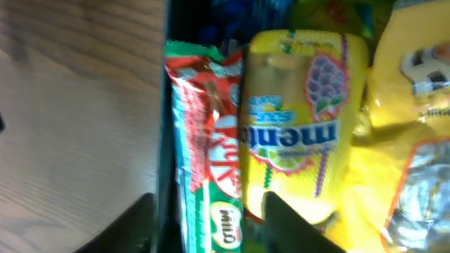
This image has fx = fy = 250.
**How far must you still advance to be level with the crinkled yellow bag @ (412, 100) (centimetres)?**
3.3 centimetres in the pointing direction.

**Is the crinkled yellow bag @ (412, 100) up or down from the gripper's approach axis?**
Move up.

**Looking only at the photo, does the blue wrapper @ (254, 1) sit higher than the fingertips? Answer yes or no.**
Yes.

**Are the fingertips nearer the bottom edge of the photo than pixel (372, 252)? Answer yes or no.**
No.

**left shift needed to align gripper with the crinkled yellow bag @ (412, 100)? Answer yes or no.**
no

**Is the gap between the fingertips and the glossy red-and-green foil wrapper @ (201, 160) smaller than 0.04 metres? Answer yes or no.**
yes

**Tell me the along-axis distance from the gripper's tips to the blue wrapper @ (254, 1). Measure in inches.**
It's 3.3 inches.

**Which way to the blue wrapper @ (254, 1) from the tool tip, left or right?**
I'm going with right.

